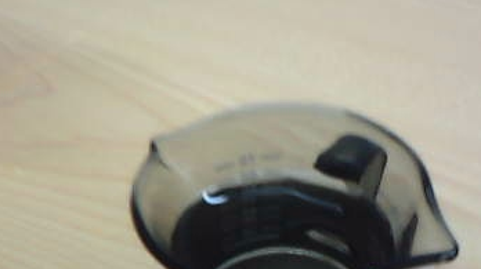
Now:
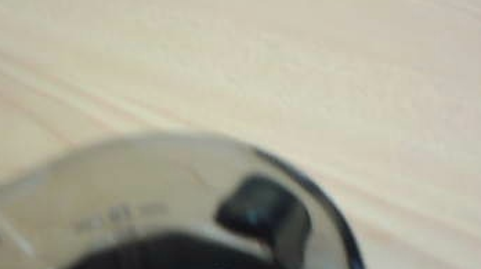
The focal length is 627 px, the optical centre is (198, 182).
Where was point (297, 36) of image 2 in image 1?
[362, 44]
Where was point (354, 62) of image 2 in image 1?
[411, 66]
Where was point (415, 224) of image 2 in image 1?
[462, 191]
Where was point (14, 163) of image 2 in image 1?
[129, 139]
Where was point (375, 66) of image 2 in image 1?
[429, 69]
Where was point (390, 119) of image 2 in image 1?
[442, 111]
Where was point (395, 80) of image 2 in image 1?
[447, 80]
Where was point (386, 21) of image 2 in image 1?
[439, 32]
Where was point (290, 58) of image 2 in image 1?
[356, 61]
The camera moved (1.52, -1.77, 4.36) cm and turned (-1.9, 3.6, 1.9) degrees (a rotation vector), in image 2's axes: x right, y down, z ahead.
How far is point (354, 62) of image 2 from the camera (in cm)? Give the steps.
In image 1: (411, 66)
Lens distortion: small
With the camera's turn undone = (411, 66) rotated by (1.9, -3.6, -1.9) degrees = (365, 40)
Shift in y = 40 − 62 = -22 px
Pixels from centre = 40 − 182 = -142 px
Depth = (focal length × move down − pixels from centre × move ahead) / shift = (627 × (-1.77) − (-142) × 4.36) / (-22) = (-1109.79 − (-619.12)) / (-22) = -490.67 / (-22) = 22.3 cm
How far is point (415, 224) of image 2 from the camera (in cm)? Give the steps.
In image 1: (462, 191)
Lens distortion: small
With the camera's turn undone = (462, 191) rotated by (1.9, -3.6, -1.9) degrees = (417, 162)
Shift in y = 162 − 224 = -62 px
Pixels from centre = 162 − 182 = -20 px
Depth = (focal length × move down − pixels from centre × move ahead) / shift = (627 × (-1.77) − (-20) × 4.36) / (-62) = (-1109.79 − (-87.2)) / (-62) = -1022.59 / (-62) = 16.5 cm
